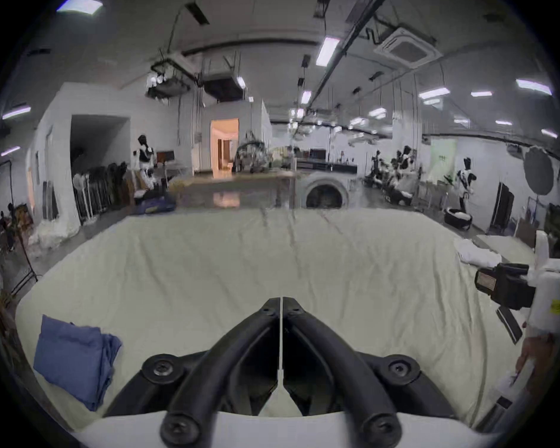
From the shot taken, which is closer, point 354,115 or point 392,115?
point 392,115

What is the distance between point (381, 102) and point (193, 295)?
8.856m

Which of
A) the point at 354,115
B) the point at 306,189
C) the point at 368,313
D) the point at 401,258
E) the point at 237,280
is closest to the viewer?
the point at 368,313

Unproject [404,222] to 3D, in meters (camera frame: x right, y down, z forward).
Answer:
(0.704, -0.011, 0.795)

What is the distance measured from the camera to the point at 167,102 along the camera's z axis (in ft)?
13.456

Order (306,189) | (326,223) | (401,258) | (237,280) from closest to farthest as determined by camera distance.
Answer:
(237,280), (401,258), (326,223), (306,189)

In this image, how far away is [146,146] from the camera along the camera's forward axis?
259.2cm

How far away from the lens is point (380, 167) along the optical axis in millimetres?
5861

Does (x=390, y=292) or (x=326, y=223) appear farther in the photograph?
(x=326, y=223)

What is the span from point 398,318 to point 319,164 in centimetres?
133.7

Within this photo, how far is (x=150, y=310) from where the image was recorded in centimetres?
25.5

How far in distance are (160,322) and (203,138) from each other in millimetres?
6934

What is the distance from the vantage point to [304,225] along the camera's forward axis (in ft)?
2.380

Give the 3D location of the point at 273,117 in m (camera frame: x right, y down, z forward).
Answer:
(-0.277, -4.923, 6.811)

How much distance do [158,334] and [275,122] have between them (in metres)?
8.306

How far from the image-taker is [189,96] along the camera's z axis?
4.320 metres

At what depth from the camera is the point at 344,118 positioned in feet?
21.585

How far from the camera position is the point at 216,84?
3.764 meters

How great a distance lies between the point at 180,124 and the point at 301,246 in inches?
258.95

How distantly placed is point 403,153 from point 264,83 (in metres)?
6.229

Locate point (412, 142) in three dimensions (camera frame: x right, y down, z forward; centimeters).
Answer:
(511.0, -313.5, 473.6)

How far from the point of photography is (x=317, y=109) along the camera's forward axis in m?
6.572

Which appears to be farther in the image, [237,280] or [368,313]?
[237,280]
